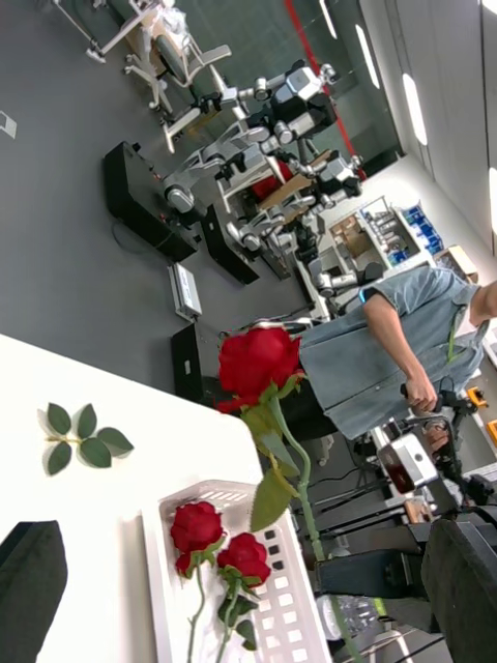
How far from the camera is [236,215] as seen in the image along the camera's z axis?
17.592 feet

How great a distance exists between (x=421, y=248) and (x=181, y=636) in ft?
21.087

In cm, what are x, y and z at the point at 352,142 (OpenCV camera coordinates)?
(167.4, -298.4, 635.4)

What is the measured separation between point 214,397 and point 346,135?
219.68 inches

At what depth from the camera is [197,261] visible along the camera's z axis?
3459 mm

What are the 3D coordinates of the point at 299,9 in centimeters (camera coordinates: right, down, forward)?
(65.7, -395.7, 492.6)

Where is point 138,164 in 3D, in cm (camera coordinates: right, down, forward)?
(-73.6, -114.5, 275.8)

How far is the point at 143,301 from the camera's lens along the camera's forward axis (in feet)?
7.771

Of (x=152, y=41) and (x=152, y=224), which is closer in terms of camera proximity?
(x=152, y=224)

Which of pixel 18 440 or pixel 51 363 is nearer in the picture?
pixel 18 440

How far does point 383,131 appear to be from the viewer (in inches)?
247.91

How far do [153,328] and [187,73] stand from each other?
3.300m

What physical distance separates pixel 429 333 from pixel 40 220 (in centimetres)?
177.1

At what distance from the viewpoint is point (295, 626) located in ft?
2.101

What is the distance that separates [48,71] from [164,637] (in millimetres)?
3275

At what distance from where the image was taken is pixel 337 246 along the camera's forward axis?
22.135 ft

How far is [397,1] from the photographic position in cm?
448.9

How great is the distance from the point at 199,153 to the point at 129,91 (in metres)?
1.976

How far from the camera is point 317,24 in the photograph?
5.095 metres

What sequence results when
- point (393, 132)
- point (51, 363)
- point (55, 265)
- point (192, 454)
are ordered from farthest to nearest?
point (393, 132), point (55, 265), point (192, 454), point (51, 363)

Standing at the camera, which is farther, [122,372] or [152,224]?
[152,224]

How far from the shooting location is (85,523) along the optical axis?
1.628 ft

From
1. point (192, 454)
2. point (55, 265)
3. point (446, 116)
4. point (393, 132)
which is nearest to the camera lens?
point (192, 454)
